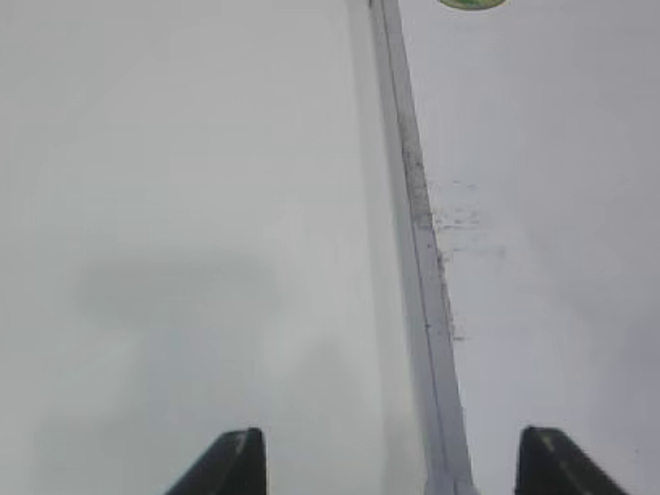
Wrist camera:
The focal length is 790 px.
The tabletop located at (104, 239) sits 41.2 centimetres from the camera.
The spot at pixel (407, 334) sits 36.6 centimetres from the camera.
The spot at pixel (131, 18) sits 53.5 centimetres from the camera.
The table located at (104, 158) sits 45.0 centimetres from the camera.
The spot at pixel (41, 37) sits 52.2 centimetres from the camera.
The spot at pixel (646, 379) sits 33.7 centimetres from the camera.
